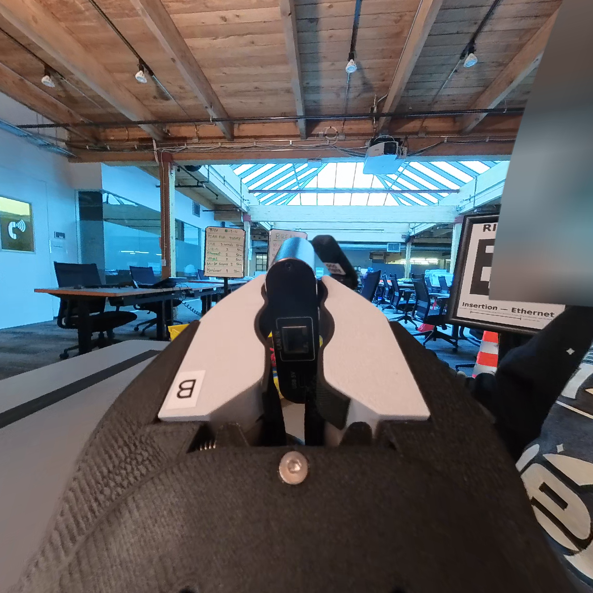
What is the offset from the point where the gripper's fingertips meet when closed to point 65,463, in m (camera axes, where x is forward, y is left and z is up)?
(0.142, 0.264, -0.201)

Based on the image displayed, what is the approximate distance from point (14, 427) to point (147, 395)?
47.9 cm

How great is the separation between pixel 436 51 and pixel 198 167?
4046 mm

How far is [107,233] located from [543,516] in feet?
20.484

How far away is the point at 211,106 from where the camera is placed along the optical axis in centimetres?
340.0

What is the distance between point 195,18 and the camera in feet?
8.176

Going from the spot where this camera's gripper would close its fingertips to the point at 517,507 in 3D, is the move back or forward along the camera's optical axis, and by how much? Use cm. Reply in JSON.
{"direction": "back", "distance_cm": 9.6}

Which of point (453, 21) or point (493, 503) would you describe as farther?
point (453, 21)

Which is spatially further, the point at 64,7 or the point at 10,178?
the point at 10,178

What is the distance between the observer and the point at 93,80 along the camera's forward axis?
2.974m

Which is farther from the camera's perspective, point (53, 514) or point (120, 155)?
point (120, 155)

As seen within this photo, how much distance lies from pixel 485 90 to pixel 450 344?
3427mm

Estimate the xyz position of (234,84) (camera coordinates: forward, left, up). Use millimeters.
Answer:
(3360, 836, 2859)

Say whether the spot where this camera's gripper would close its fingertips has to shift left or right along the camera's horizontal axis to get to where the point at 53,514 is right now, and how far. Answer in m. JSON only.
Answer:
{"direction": "left", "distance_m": 0.218}

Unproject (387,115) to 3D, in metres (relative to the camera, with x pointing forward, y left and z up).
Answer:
(3.146, -1.146, 2.294)

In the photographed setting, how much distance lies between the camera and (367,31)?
256.7 cm

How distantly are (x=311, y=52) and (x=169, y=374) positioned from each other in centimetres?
395.5

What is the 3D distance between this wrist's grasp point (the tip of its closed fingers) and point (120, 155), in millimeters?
5966

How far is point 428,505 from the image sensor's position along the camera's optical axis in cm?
4.4

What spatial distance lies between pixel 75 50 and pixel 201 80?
1308mm

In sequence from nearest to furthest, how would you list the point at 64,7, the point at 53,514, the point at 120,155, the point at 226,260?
the point at 53,514 < the point at 226,260 < the point at 64,7 < the point at 120,155

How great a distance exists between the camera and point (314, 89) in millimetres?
3398

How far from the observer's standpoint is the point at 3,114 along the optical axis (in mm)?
3572

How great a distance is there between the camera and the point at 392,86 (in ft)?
10.398

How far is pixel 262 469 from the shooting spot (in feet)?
0.161

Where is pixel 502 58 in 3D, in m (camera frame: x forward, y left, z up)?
(2.826, -2.345, 2.703)

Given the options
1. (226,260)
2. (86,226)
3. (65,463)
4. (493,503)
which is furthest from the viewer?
(86,226)
